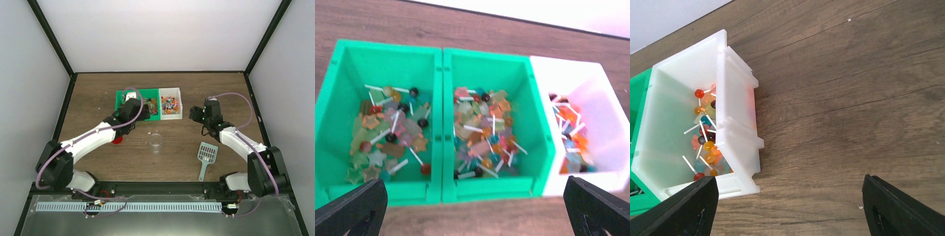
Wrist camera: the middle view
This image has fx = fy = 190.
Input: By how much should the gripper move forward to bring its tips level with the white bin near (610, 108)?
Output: 179 millimetres
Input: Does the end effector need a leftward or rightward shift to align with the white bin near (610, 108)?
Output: Right
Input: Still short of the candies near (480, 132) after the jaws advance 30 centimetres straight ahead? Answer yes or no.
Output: No
